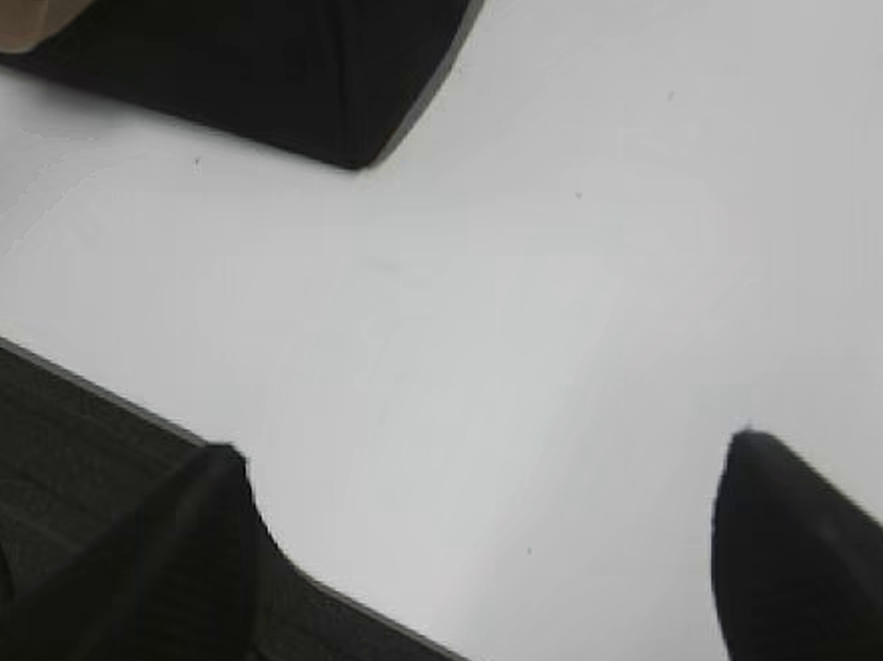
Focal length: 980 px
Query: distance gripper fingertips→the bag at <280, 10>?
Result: 25.1 cm.
